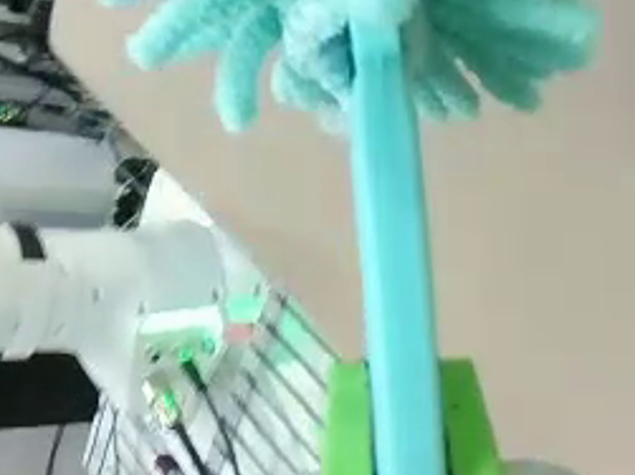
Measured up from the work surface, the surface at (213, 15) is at 27.1 cm.
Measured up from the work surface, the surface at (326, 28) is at 26.5 cm.
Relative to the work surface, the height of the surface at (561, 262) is 0.0 cm.
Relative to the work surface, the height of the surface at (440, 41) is 24.0 cm.
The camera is 35.5 cm above the work surface.
